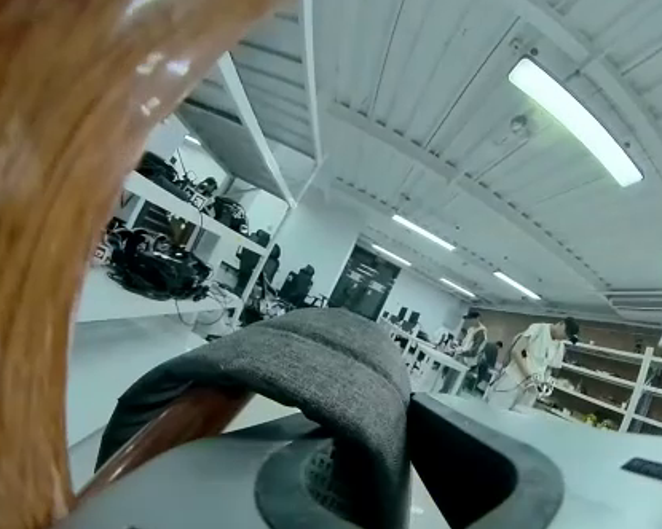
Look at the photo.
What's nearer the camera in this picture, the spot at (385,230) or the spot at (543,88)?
The spot at (543,88)

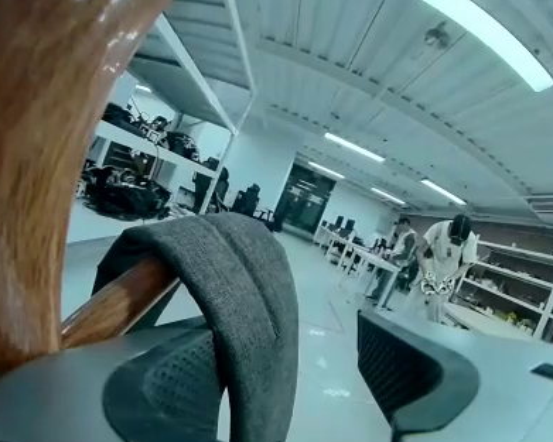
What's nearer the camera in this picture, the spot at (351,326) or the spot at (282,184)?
The spot at (351,326)

